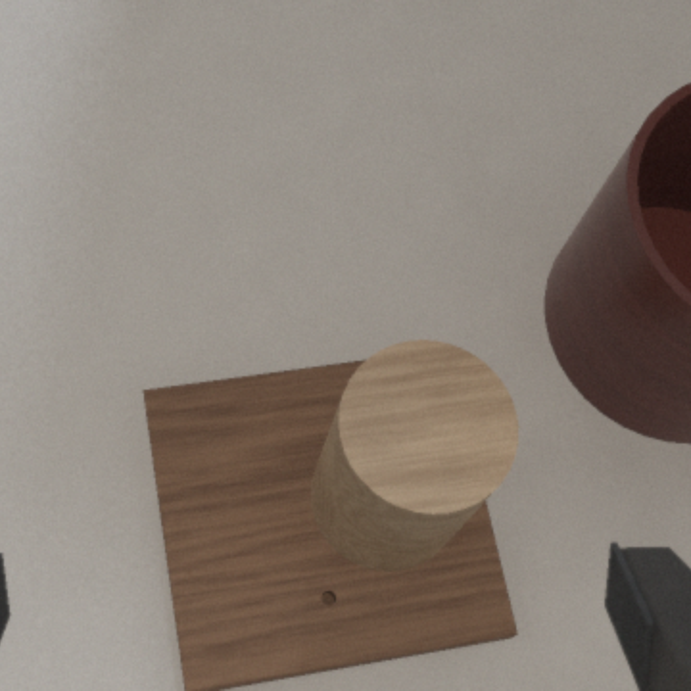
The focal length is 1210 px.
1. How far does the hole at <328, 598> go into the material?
0.4 cm
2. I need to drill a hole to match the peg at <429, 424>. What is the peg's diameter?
4.4 cm
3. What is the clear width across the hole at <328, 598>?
0.4 cm
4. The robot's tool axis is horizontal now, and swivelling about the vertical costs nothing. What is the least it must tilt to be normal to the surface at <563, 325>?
0°
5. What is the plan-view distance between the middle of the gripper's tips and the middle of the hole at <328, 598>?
3.2 cm
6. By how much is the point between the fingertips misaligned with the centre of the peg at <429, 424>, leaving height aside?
6.6 cm
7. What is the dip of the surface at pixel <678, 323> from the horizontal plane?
90°
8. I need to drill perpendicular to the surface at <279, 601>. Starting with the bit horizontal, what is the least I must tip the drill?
90°
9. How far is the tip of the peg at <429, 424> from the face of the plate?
6.8 cm
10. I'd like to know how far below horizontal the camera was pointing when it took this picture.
67°
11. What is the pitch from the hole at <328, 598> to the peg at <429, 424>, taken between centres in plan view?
3.4 cm
